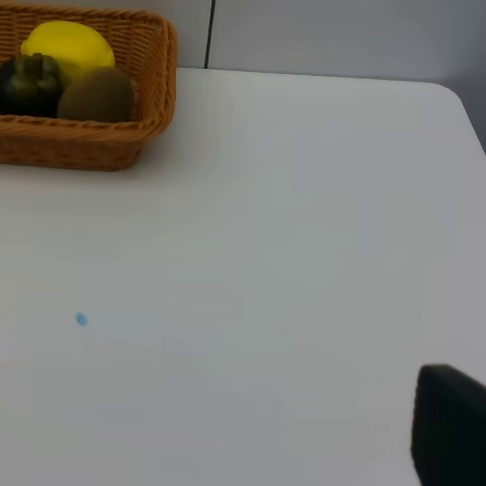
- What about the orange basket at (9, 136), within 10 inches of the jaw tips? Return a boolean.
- False
